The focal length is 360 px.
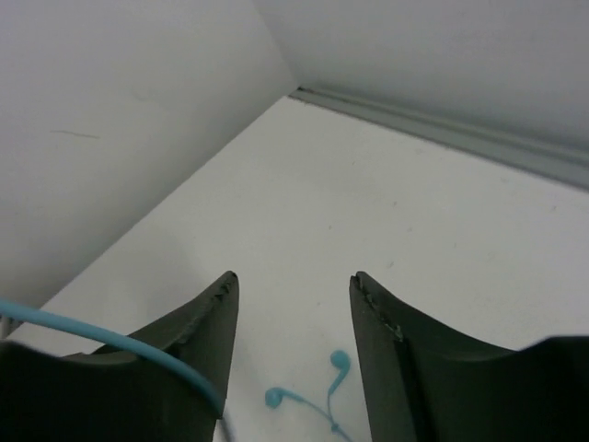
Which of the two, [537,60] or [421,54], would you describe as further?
[421,54]

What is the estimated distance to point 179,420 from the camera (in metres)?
0.073

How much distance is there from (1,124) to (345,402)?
693 millimetres

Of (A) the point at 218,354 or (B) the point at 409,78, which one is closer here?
(A) the point at 218,354

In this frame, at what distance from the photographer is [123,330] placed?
1.645 feet

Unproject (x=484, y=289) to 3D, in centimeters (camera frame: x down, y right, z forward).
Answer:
(5.6, 15.7, 30.5)

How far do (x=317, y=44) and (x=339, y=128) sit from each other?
0.197 metres

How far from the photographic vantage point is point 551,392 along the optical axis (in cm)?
3.7

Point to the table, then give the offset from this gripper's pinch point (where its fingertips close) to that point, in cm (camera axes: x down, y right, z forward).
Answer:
(285, 249), offset (0.9, -1.5, 30.3)

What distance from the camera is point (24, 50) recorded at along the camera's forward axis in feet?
1.901

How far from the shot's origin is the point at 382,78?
1.870 ft

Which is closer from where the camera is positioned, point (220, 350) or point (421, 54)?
point (220, 350)

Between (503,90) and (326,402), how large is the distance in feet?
1.256

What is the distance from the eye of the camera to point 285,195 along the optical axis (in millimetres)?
520

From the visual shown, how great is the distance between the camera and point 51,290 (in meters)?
0.749

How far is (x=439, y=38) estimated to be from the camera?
0.429 m

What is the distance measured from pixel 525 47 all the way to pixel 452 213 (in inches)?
6.99

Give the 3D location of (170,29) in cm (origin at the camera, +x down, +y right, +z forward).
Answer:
(-36.6, -24.1, 67.4)

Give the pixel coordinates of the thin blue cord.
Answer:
(111, 342)
